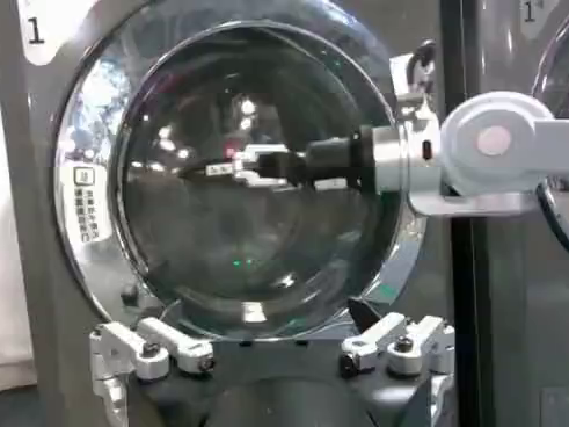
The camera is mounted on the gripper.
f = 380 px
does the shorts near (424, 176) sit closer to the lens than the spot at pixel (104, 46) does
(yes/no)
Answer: Shorts not found.
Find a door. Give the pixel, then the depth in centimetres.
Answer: (227, 267), 59.3 cm
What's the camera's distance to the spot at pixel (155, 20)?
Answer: 48.2 cm.
